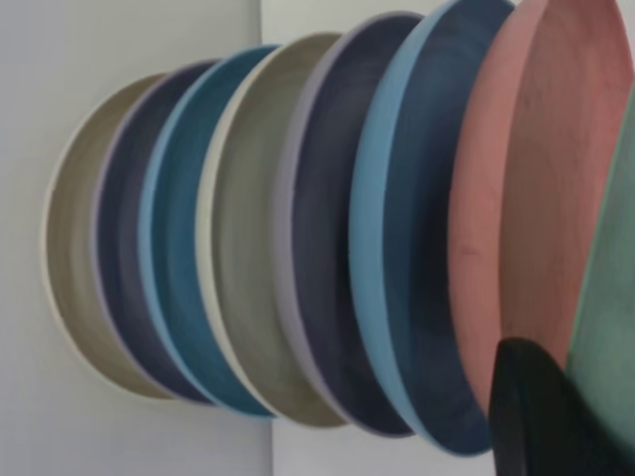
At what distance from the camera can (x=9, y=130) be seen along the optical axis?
0.37m

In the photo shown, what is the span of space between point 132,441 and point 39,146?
0.659 ft

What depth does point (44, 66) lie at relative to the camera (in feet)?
1.25

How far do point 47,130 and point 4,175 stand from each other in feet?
0.13

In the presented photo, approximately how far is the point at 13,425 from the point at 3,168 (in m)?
0.15

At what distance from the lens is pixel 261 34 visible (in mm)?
472

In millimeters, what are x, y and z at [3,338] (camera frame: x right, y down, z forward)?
(-189, 55, 361)

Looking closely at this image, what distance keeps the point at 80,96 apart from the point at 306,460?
30.4 centimetres

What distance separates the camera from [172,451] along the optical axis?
42.8 centimetres

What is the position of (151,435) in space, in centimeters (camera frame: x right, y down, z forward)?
(-11.8, 13.0, 41.8)

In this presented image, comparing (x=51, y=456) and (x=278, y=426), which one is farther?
(x=278, y=426)

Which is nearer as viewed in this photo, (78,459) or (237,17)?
(78,459)

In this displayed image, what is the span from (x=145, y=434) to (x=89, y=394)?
1.95 inches

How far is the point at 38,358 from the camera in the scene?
373 millimetres

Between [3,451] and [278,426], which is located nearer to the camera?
[3,451]

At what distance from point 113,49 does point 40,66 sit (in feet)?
0.17

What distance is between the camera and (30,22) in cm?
37.6

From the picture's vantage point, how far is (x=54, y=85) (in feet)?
1.26

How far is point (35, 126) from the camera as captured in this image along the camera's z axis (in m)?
0.38

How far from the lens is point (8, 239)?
14.35 inches

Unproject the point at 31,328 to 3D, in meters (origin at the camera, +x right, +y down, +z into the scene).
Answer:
(-0.177, 0.051, 0.371)
